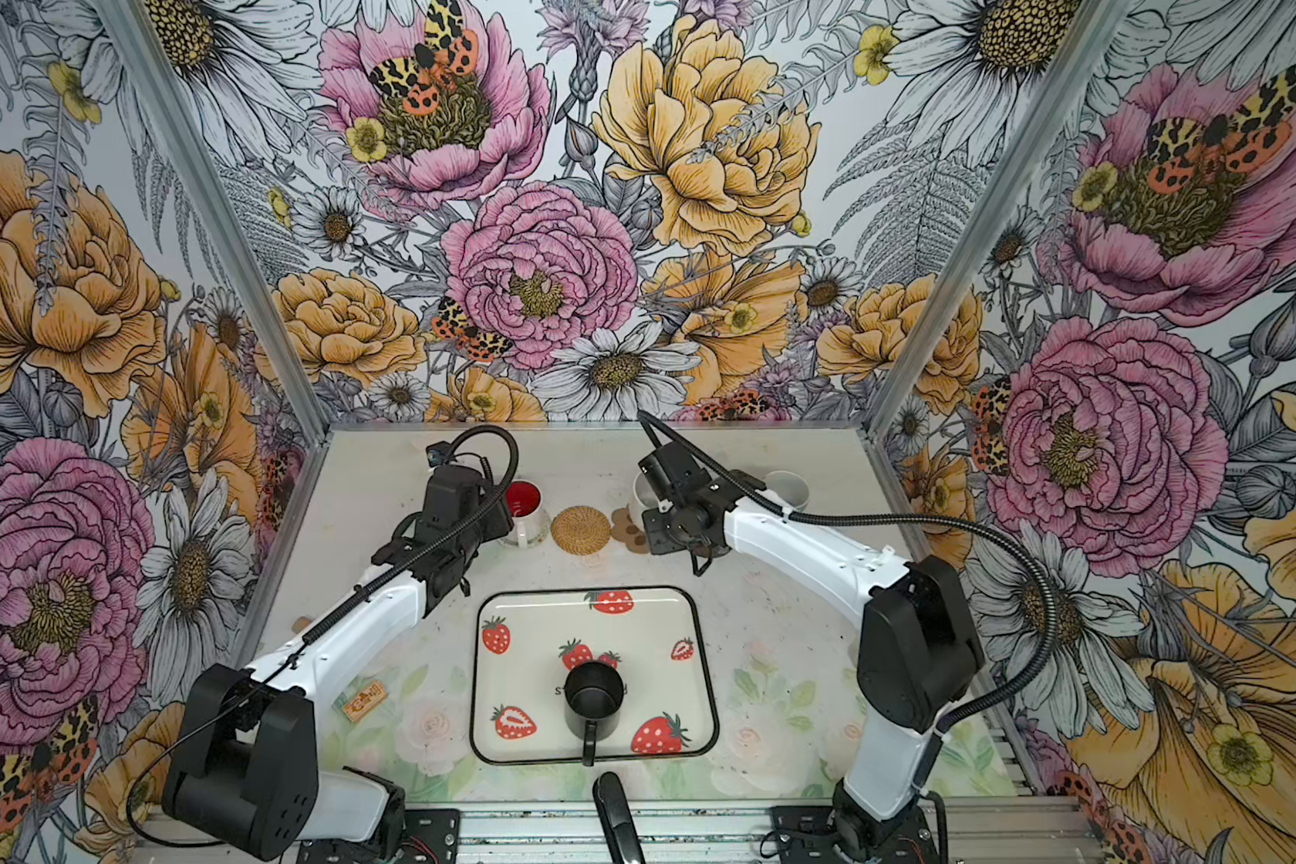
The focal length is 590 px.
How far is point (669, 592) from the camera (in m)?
0.97
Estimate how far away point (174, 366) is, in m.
0.83
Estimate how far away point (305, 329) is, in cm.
110.7
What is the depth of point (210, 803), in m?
0.43
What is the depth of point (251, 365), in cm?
104.6
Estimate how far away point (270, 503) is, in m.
1.10
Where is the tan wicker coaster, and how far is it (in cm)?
(582, 531), 107.0 cm
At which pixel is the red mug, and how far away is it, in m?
(528, 514), 0.992 m
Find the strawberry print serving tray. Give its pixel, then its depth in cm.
(527, 641), 93.1 cm
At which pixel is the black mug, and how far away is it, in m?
(593, 692), 0.867 m
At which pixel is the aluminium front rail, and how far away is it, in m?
(494, 838), 0.766 m
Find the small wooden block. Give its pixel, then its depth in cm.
(364, 693), 86.3 cm
